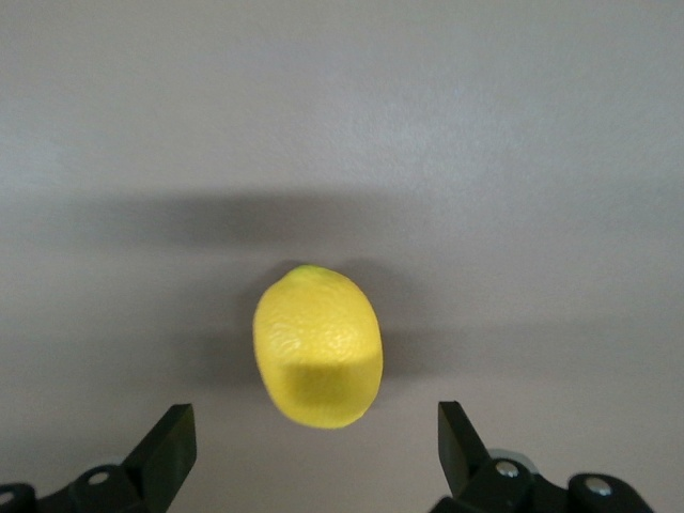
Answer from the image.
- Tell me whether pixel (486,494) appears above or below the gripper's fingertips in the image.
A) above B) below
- B
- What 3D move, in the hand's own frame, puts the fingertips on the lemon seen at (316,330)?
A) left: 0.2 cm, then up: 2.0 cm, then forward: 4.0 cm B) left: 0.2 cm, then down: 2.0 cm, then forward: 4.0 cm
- A
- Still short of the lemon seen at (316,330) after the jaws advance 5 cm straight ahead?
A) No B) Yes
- A
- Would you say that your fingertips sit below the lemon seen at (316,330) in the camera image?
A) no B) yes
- B
